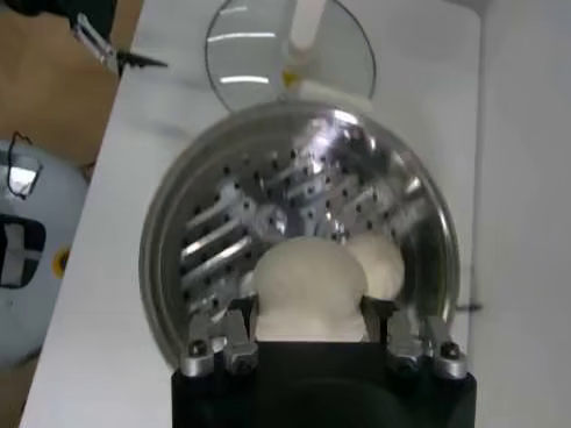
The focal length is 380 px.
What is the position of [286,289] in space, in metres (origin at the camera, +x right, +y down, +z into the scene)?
(0.001, 0.045, 0.228)

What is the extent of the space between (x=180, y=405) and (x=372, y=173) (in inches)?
13.80

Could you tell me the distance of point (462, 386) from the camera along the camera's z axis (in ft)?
0.455

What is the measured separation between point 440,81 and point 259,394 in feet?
2.274

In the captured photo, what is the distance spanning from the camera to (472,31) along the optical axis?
0.725 meters

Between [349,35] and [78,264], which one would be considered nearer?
[78,264]

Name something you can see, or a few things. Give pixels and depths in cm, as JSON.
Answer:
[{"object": "held baozi", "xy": [309, 291], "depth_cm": 22.6}, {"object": "perforated tray", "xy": [254, 233], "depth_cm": 41.1}]

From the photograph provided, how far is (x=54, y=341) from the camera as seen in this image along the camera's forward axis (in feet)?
1.593

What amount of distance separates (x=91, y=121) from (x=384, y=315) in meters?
1.356

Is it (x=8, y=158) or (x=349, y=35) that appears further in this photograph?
(x=8, y=158)

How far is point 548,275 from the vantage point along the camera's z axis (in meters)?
0.462

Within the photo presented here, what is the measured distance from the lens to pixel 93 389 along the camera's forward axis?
1.581ft

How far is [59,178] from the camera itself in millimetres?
1022

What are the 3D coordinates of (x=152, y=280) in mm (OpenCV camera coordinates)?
(-116, 59, 336)

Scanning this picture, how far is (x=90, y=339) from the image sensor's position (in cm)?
49.3

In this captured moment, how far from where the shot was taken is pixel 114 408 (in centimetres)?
48.1

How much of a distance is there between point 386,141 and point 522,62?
1.293 feet

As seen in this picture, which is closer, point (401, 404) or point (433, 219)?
point (401, 404)
